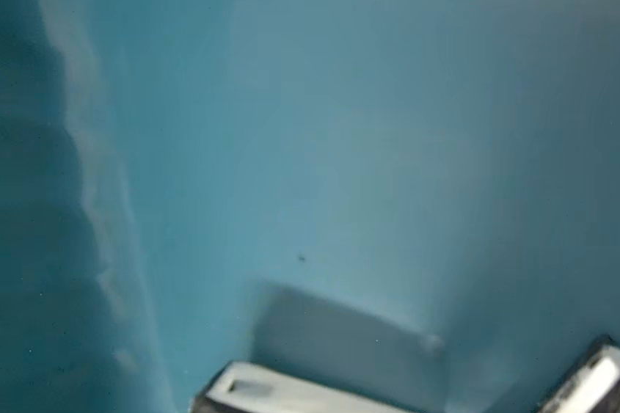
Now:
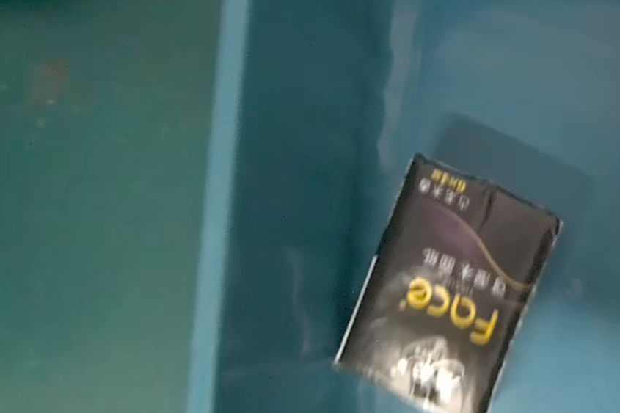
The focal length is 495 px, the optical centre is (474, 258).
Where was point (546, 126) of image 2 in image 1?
[329, 106]
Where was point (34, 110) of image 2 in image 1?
out of view
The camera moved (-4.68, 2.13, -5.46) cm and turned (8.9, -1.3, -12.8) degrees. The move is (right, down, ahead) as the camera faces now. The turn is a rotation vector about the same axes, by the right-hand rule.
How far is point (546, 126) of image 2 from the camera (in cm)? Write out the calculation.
In image 1: (329, 106)
Lens distortion: small, but non-square pixels can throw off triangulation
Depth ≈ 16.5 cm
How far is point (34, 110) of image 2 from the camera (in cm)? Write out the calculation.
In image 1: out of view, so can't triangulate
Depth ≈ 19.1 cm
